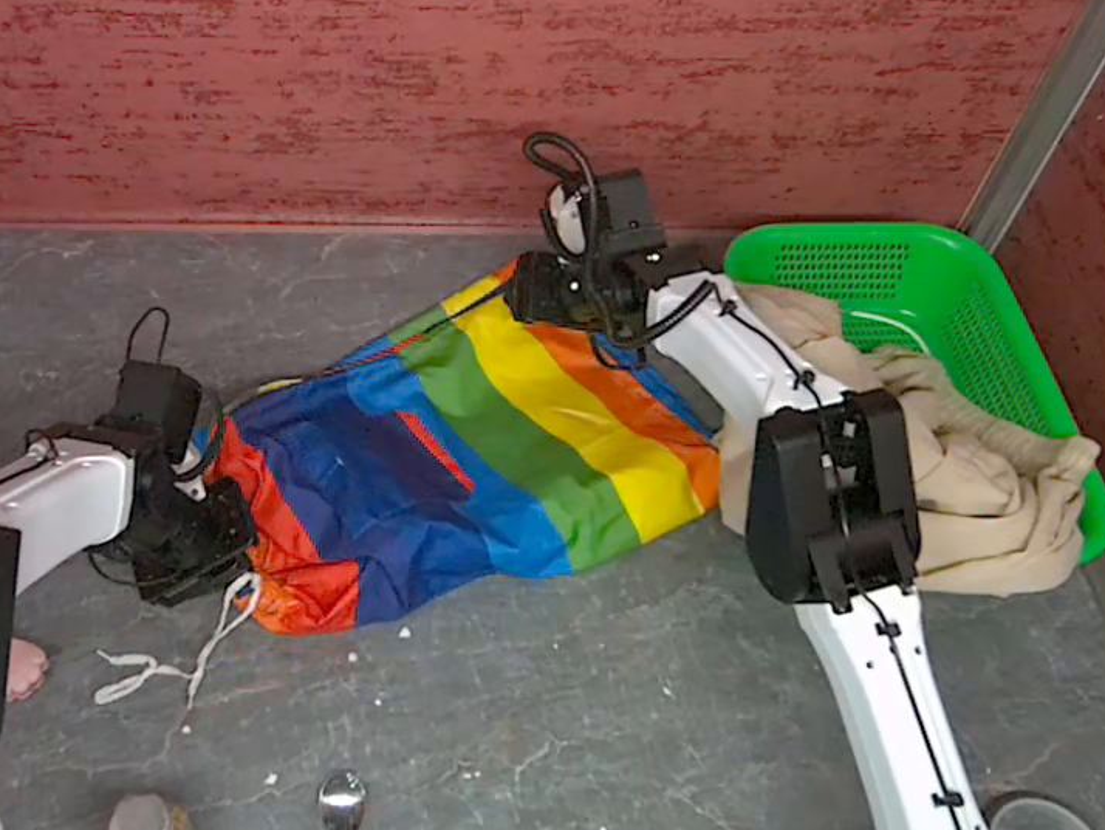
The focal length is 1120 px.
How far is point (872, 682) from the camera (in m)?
0.69
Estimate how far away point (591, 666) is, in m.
0.93
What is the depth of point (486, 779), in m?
0.86
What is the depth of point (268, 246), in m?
1.23
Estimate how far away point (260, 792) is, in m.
0.86
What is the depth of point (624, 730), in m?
0.89
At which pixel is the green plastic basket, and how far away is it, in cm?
(930, 290), 109.7 cm
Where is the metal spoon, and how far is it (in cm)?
(345, 798), 84.2 cm
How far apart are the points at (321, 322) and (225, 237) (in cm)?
16.5
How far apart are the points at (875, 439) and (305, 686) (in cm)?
48.1
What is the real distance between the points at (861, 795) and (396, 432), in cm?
48.5
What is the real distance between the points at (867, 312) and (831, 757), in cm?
48.3
